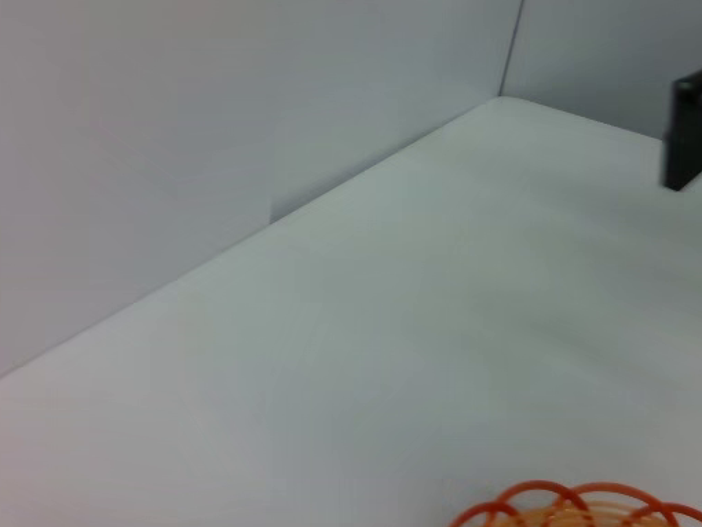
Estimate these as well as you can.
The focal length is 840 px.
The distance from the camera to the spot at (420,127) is 73 cm.
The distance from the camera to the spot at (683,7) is 76 cm.
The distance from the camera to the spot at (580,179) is 71 cm.
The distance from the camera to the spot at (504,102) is 84 cm.
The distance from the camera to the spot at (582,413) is 45 cm.
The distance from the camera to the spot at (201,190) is 50 cm.
